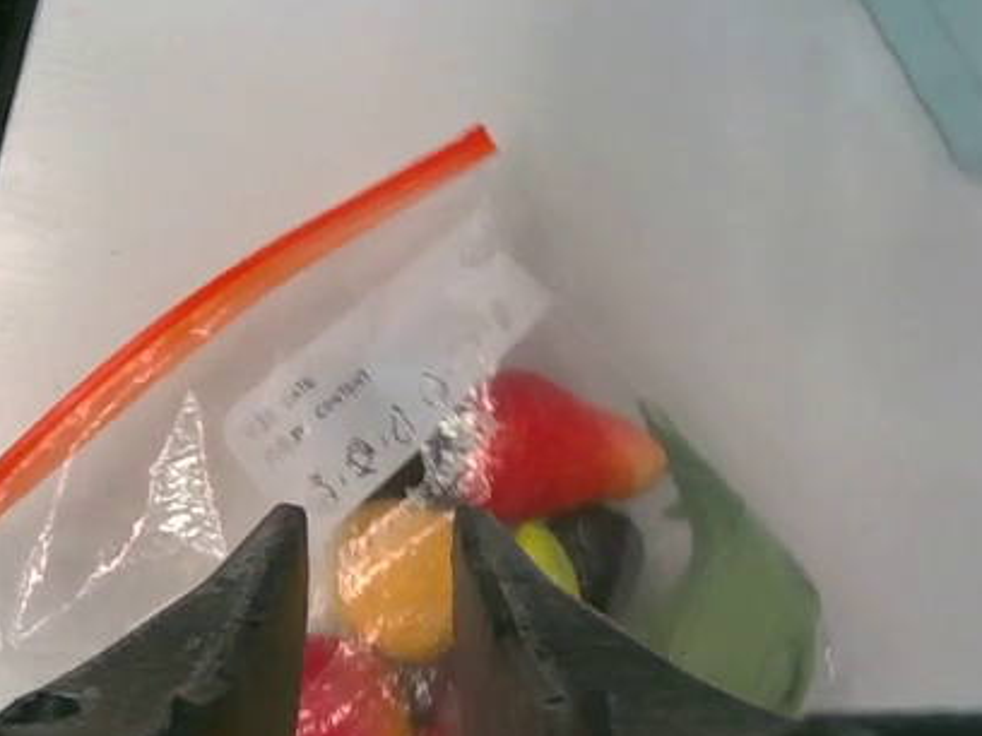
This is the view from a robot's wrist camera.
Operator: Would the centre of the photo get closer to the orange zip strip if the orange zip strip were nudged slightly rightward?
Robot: Yes
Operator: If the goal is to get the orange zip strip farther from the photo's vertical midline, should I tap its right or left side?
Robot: Right
